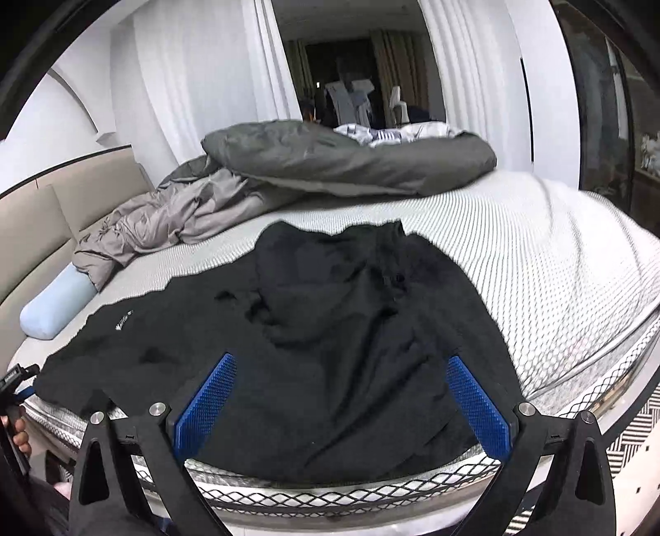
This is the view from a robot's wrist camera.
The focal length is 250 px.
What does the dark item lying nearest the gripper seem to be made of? Soft black fabric
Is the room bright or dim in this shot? Bright
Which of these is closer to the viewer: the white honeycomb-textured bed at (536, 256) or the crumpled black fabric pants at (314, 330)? the crumpled black fabric pants
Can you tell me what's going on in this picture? A two-jawed gripper with blue pads is held in front of a bed that has a black garment spread on it and a grey duvet bunched up behind.
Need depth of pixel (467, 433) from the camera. 14.3 cm
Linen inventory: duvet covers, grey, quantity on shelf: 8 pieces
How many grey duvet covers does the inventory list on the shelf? The inventory lists 8 pieces.
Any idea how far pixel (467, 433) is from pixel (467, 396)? 9.5 cm
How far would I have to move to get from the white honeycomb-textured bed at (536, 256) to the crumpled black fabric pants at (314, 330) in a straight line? 34.0 cm
